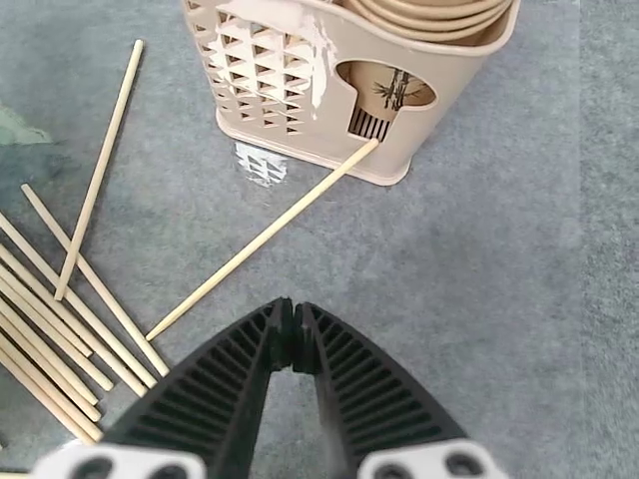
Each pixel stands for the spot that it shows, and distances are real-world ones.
dist point x=183, y=152 to point x=202, y=377: 25.3 centimeters
dist point x=218, y=43 to point x=465, y=371: 25.0 centimeters
dist point x=318, y=273 to point x=420, y=20: 18.1 centimeters
camera range to point x=318, y=273: 31.0 centimeters
camera depth of point x=218, y=43: 22.0 centimeters
point x=507, y=102 distance from lens: 35.2 centimeters
closest between point x=420, y=20 and point x=183, y=152: Point x=420, y=20
lens-to-point x=202, y=377 distance: 9.7 centimeters
